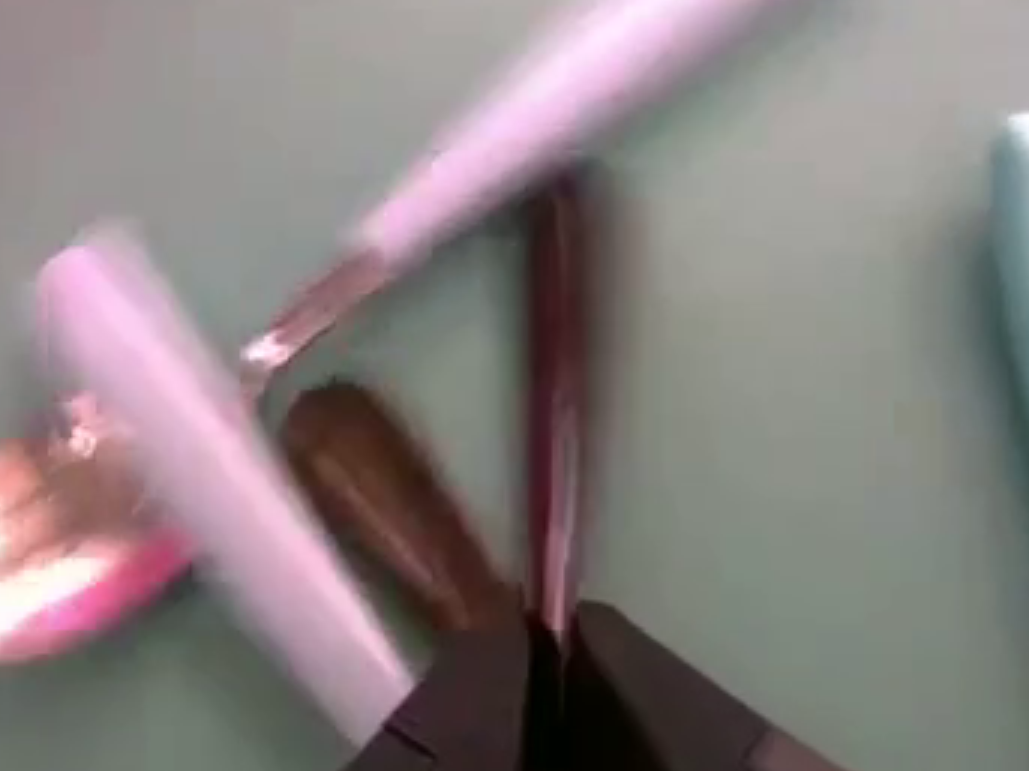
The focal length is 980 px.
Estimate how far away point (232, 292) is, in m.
0.135
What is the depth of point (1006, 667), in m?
0.107
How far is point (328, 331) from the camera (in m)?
0.128
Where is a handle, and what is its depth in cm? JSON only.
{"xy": [355, 457], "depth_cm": 11.9}
